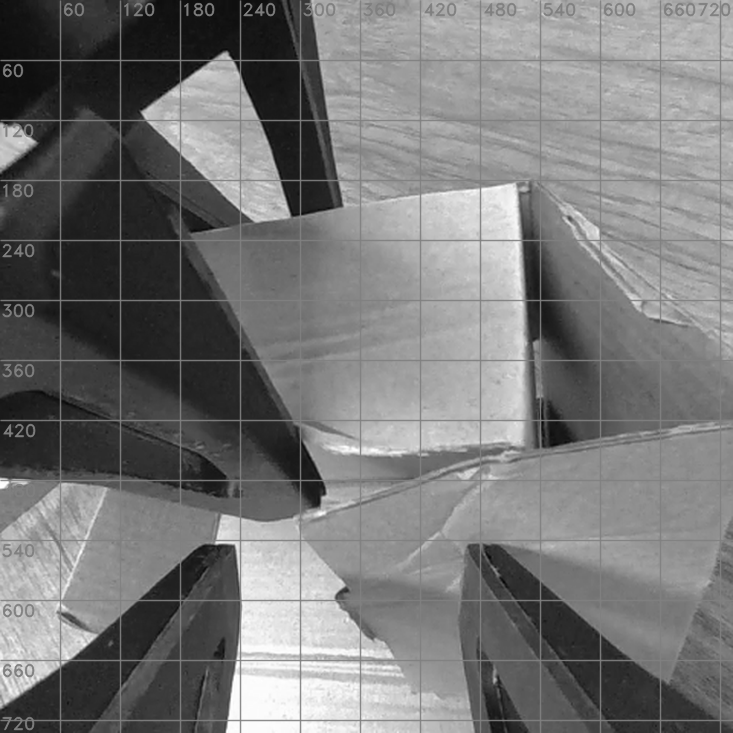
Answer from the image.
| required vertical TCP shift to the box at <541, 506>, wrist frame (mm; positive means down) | -19 |
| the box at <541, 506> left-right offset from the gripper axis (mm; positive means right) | +27 |
